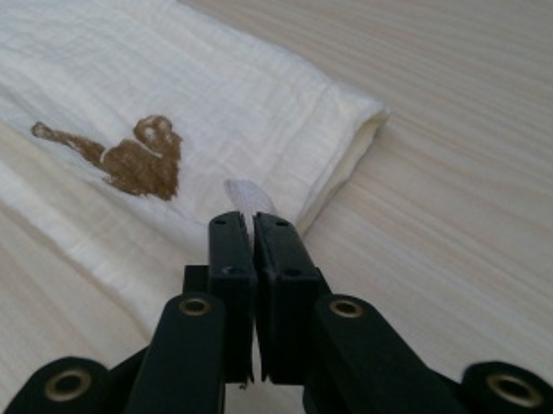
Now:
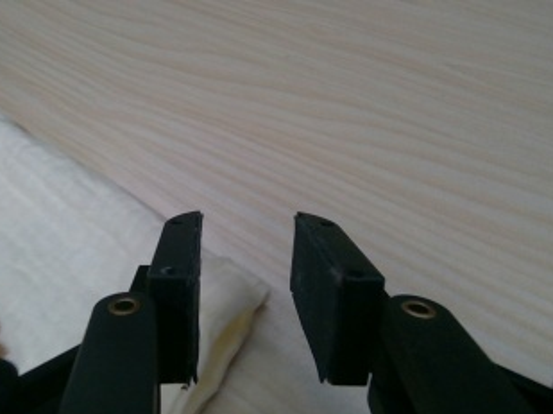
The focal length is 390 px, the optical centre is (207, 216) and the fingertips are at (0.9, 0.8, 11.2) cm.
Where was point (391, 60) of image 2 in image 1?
out of view
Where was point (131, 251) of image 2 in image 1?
[278, 77]
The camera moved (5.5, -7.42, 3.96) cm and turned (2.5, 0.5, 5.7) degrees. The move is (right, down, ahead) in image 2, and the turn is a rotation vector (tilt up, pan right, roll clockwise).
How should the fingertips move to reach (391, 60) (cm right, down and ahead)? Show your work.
Match in image 1: out of view, so can't triangulate
Depth ≈ 21.6 cm
Right of the camera = (x - centre x) * depth / focal length = (391 - 207) * 21.6 / 390 = 10.2 cm
Down from the camera = (y - centre y) * depth / focal length = (60 - 216) * 21.6 / 390 = -8.6 cm
Offset = (right, down, depth) - fingertips = (10.2, -8.6, 21.6) - (0.9, 0.8, 11.2) = (9.3, -9.4, 10.4) cm
Would the fingertips close on that exact spot? no
